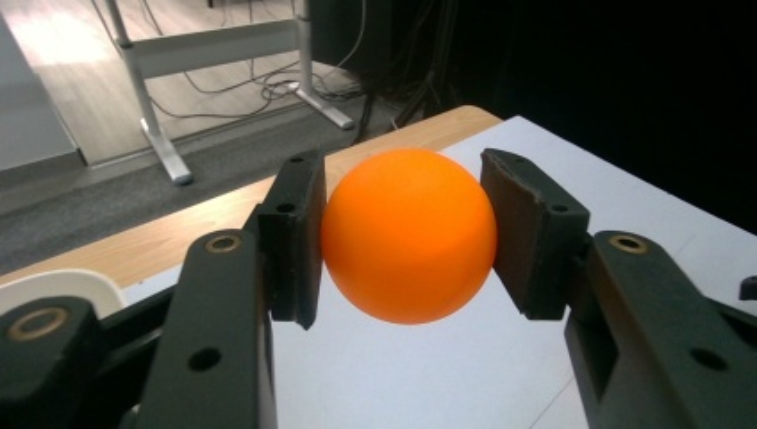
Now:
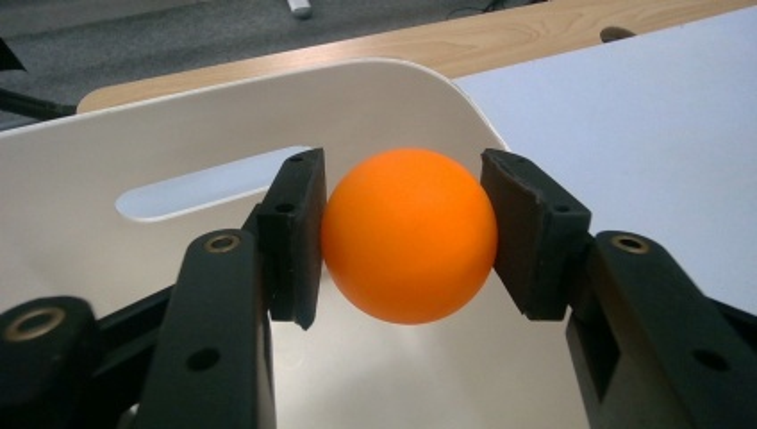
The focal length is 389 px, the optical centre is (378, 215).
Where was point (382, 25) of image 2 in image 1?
[262, 176]
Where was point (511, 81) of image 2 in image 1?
hidden
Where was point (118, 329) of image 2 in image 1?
on the gripper
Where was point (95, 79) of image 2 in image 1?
out of view
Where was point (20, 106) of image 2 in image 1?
out of view
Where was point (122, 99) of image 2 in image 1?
out of view
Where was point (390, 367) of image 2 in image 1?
out of view
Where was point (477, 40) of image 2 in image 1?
hidden
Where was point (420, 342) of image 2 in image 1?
out of view
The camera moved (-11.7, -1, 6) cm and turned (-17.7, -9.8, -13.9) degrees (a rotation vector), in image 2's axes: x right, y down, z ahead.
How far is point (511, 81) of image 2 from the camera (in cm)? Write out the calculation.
Same point in image 1: hidden, so can't triangulate
Estimated depth ≈ 35.7 cm
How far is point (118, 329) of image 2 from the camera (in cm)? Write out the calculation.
Same point in image 1: it moves with the camera, so can't triangulate
Estimated depth ≈ 7.0 cm
